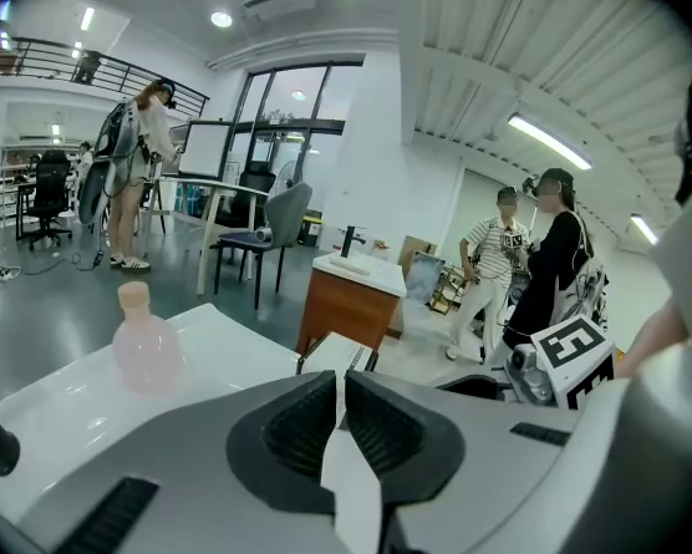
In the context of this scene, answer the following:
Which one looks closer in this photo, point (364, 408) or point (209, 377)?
point (364, 408)

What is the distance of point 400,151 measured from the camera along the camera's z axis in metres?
3.021

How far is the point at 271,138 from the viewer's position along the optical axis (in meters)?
3.726

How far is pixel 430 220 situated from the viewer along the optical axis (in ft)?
10.527

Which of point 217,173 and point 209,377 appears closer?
point 209,377

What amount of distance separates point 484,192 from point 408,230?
1.635 m

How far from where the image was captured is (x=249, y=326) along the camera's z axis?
0.993 metres

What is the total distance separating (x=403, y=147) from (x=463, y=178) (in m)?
1.223

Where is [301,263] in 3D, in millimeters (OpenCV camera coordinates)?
(-585, -182, 2452)

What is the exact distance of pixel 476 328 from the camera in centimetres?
247.2

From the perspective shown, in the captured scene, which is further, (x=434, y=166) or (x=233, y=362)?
(x=434, y=166)

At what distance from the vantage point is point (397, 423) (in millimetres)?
72

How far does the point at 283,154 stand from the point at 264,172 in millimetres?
2516

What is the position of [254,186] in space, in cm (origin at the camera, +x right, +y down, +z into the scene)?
(-103.9, -104.7, 190.1)

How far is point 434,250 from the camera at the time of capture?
3215 mm

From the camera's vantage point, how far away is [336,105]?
325.2cm

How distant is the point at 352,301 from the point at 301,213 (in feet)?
2.405

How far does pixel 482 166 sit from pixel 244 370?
4191 mm

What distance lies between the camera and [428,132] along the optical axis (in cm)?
271.7

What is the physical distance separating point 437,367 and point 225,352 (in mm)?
1748

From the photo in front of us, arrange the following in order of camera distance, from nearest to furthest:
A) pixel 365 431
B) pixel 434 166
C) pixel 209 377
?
pixel 365 431 < pixel 209 377 < pixel 434 166

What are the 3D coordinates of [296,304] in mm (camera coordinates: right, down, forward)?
(-374, 210, 1401)

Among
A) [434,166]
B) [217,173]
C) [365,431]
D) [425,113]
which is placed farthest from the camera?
[434,166]
